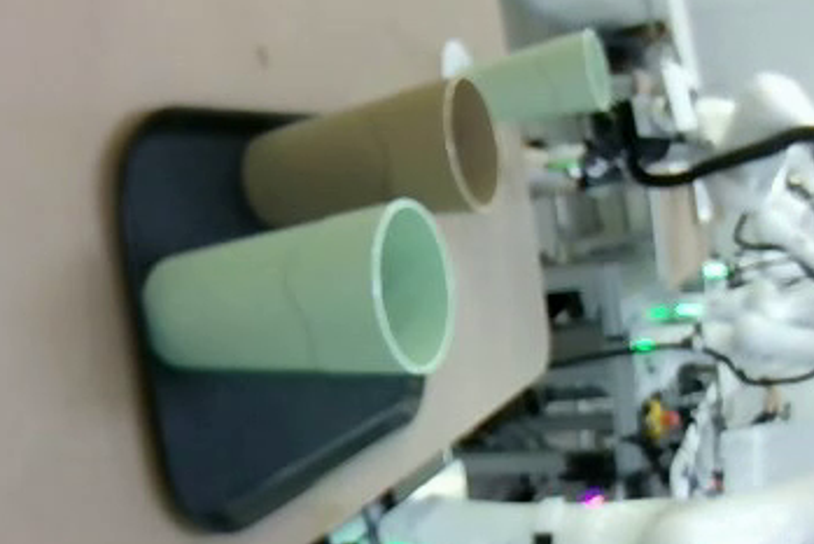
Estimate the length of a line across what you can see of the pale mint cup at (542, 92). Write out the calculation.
Actual size ≈ 7.5 cm
Endpoints: (532, 48), (549, 118)
Size in pixels = √((549 - 532)² + (118 - 48)²) = 72 px
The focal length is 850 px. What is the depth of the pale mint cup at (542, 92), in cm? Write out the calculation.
Depth = focal length · actual size / size in pixels = 850 · 7.5 / 72 = 88.5 cm
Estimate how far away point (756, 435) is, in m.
2.33
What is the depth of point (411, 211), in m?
0.43
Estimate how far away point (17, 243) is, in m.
0.40
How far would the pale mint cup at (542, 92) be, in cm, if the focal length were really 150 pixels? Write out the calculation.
Depth = focal length · actual size / size in pixels = 150 · 7.5 / 72 = 15.6 cm
